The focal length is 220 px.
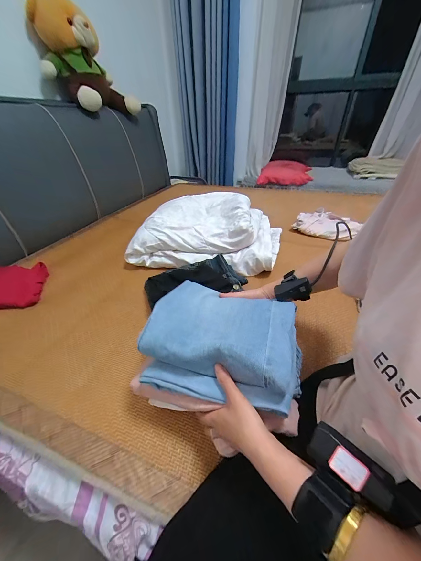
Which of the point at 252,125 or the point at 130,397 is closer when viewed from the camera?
the point at 130,397

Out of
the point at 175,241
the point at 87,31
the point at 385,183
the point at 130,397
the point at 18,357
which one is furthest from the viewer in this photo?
the point at 385,183

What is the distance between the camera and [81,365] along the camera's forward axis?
487 millimetres

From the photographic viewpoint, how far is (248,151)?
1960 millimetres

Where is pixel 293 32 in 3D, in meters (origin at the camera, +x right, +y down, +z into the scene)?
(0.667, -1.985, 1.736)

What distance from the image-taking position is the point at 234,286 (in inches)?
23.95

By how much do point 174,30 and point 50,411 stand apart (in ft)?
6.650

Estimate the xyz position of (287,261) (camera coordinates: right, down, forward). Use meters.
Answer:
(0.366, -0.090, 1.033)

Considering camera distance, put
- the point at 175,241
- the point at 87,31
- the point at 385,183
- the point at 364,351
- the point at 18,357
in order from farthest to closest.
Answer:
the point at 385,183 > the point at 87,31 > the point at 175,241 > the point at 18,357 > the point at 364,351

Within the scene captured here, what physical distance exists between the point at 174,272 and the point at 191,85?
71.25 inches

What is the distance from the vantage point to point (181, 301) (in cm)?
44.0

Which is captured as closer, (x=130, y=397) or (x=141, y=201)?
(x=130, y=397)

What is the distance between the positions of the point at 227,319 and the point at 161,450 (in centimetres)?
24.8

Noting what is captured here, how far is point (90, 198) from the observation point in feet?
4.526

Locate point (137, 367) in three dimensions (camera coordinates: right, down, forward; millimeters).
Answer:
(-160, 191, 477)

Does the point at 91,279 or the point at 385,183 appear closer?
the point at 91,279

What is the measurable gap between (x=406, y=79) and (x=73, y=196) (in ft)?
8.833

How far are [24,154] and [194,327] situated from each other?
1.263 m

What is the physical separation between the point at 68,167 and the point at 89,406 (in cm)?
129.4

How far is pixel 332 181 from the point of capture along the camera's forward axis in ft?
6.698

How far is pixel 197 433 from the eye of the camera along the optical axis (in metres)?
0.390

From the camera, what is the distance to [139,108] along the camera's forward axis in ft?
4.211

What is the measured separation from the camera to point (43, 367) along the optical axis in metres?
0.482
